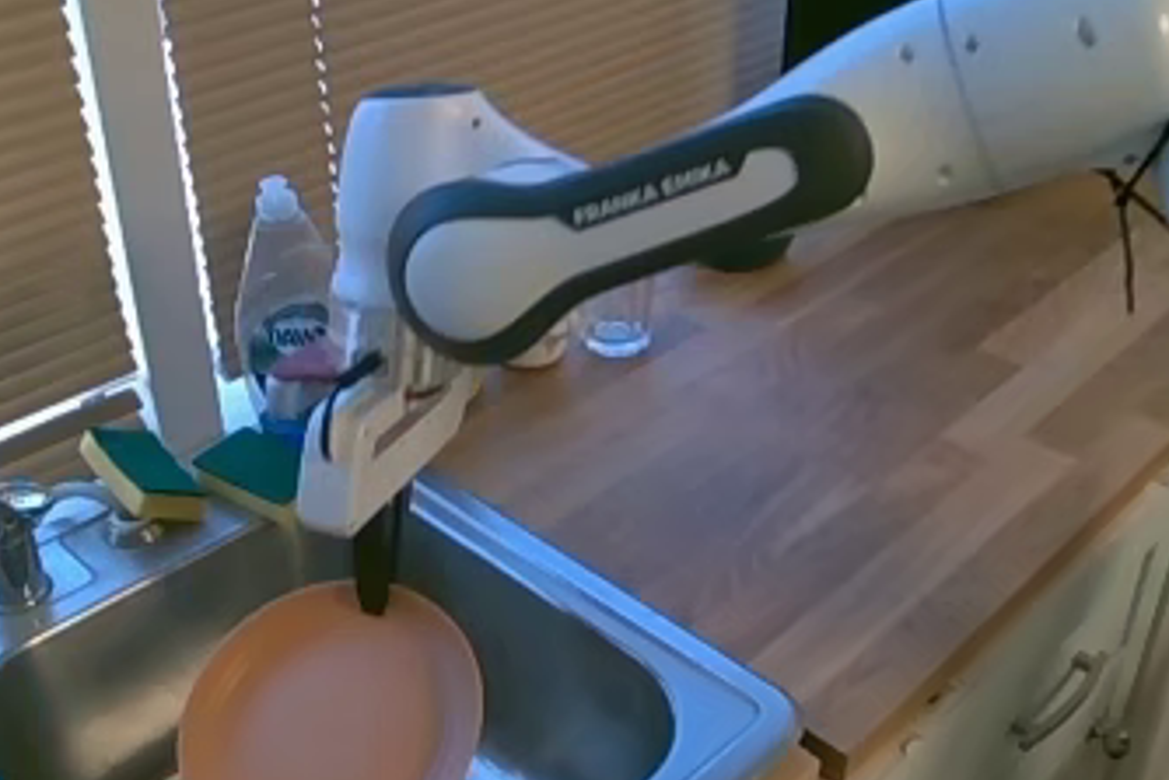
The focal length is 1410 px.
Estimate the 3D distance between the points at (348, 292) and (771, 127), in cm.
29.3
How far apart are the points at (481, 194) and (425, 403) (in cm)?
23.1
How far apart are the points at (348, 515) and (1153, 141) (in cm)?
48.5
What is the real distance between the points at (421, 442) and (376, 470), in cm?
7.6
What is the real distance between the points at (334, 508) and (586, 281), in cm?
21.9
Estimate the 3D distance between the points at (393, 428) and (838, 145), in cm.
33.7
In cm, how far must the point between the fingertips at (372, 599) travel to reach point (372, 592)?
1.3
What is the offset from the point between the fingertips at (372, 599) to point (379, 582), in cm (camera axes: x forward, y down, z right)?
-1.7, -1.5, 0.7
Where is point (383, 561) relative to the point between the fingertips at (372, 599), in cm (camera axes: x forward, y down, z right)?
-2.6, -3.0, 1.0
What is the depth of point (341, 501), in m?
0.826
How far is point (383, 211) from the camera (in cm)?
83.3
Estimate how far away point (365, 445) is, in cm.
83.0
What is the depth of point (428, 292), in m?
0.742
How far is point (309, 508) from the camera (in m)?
0.834
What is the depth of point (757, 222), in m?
0.706
